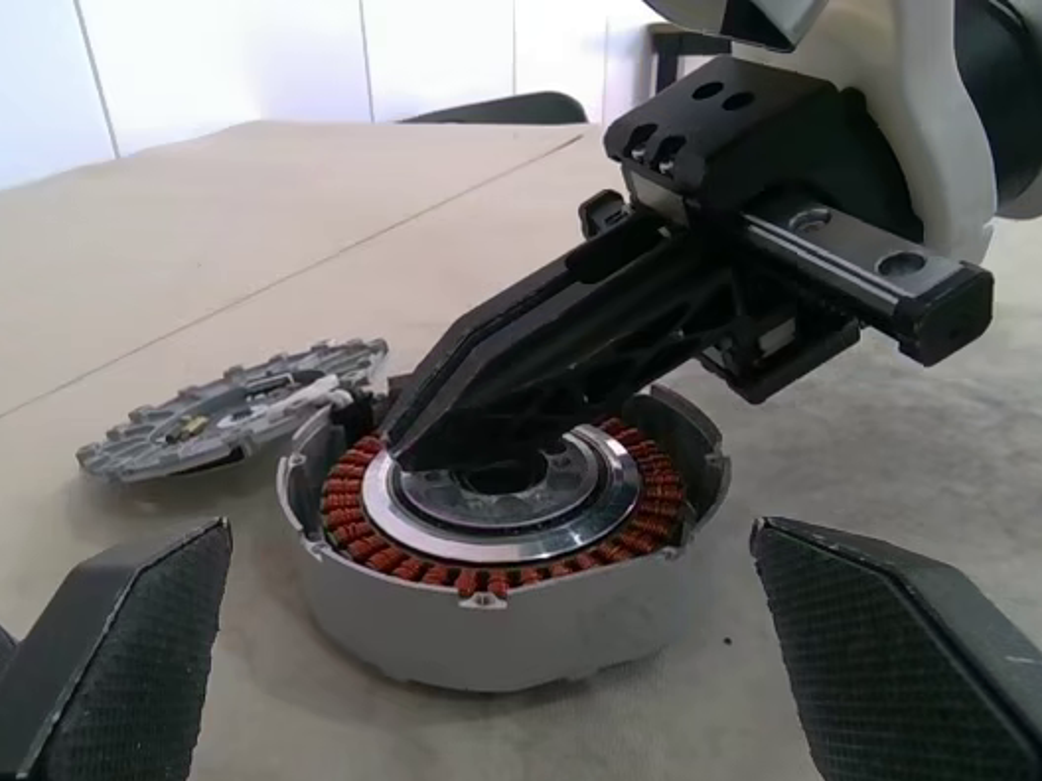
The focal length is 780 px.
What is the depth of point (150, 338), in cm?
30.8
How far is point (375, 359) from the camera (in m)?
0.22
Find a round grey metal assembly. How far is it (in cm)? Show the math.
Position in the image: (218, 423)
Opposite edges: (93, 475), (385, 350)
Size in the image = sqrt((385 - 93)**2 + (475 - 350)**2) = 318 px
Real size ~ 8.6 cm
Distance from the camera = focal length * real size / size in the image = 780 * 8.6 / 318 = 21.1 cm
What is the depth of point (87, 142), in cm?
66.0
